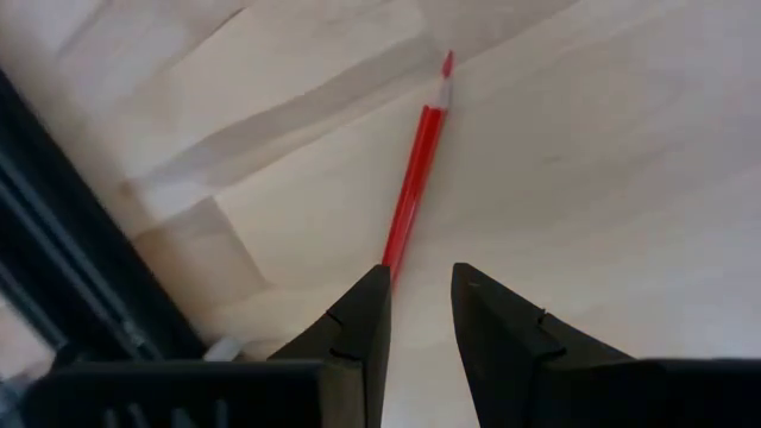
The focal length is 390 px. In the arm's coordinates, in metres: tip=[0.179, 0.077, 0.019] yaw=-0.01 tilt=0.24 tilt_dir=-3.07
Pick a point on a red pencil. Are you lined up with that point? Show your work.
Red pencil: at (434, 111)
Where the gripper would land: (433, 239)
Error right in the picture ≈ 0.000 m
Error up in the picture ≈ 0.045 m
Picture right, in the arm's axes = (cos(yaw), sin(yaw)) = (cos(-0.01), sin(-0.01)) = (1.000, -0.010)
Picture up, in the arm's axes = (-sin(yaw), cos(yaw)) = (0.010, 1.000)
Move = error right × picture right + error up × picture up = 0.000 × (1.000, -0.010) + 0.045 × (0.010, 1.000) = (0.000, 0.045) m
New position = tip + move = (0.179, 0.077) + (0.000, 0.045) = (0.179, 0.122) m
Length of the move = √(0.000² + 0.045²) = 0.045 m
Lined up (within 0.02 m)? 0.045 ≥ 0.02, so no
